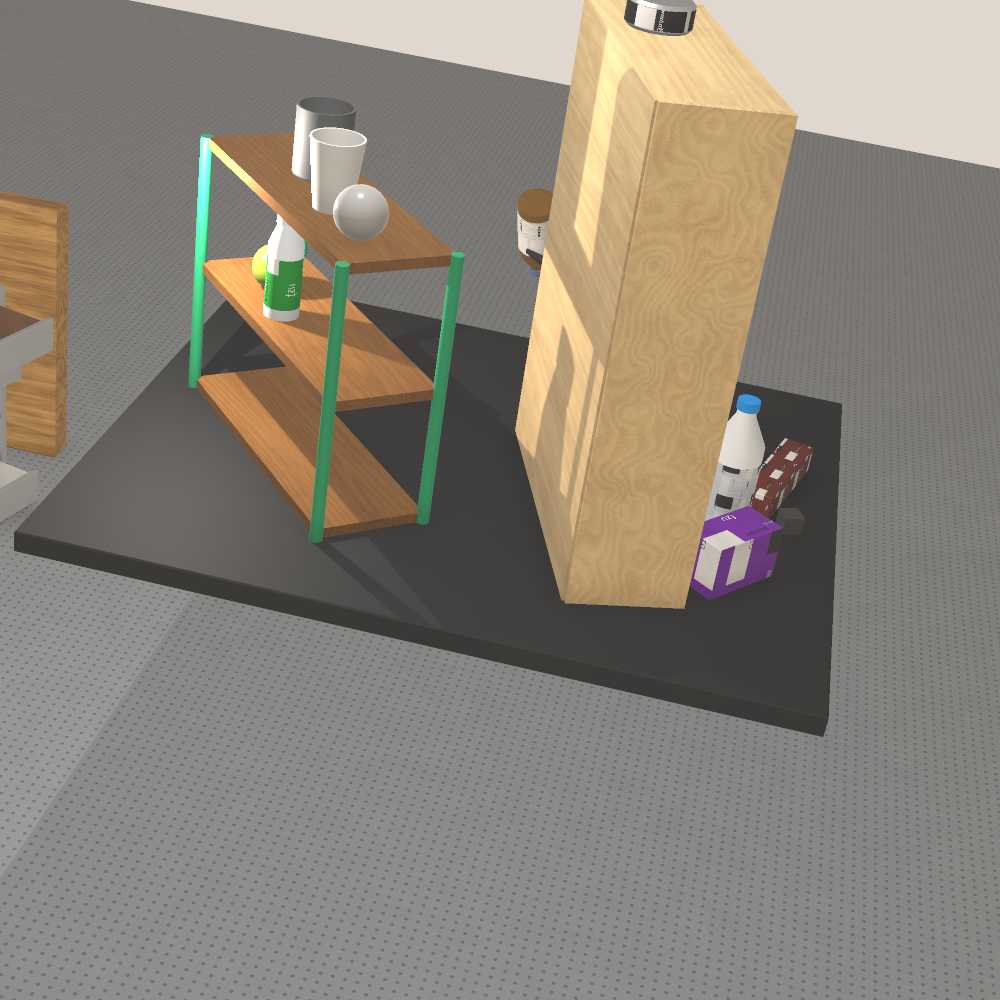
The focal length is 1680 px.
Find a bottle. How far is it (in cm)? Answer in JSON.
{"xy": [283, 273], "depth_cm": 219.0}
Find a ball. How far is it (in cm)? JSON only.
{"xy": [360, 212], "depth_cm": 197.8}
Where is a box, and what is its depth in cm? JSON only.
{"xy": [780, 475], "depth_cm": 238.0}
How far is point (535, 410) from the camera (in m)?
2.330
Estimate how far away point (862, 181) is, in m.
6.142
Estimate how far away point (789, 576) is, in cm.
222.2
